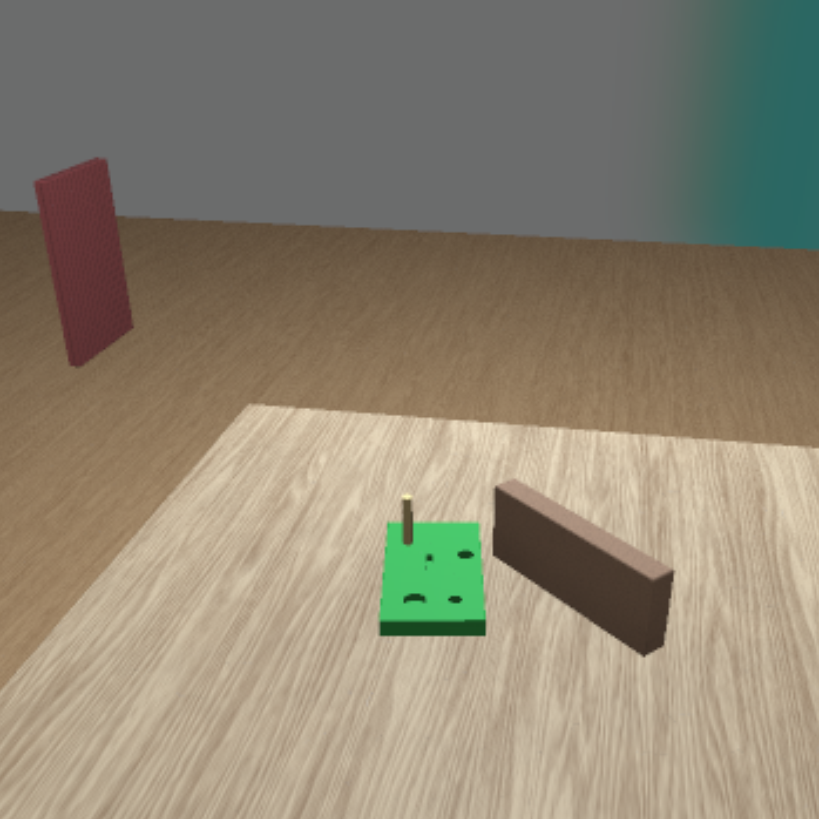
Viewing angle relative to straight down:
66 degrees
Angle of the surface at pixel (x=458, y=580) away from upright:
90 degrees
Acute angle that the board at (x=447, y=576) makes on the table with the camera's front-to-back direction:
2 degrees
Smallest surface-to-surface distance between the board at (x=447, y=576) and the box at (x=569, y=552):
1.0cm
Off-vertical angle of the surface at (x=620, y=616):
0 degrees
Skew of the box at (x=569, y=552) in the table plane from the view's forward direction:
35 degrees
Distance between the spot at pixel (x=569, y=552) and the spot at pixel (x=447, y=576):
9.5cm
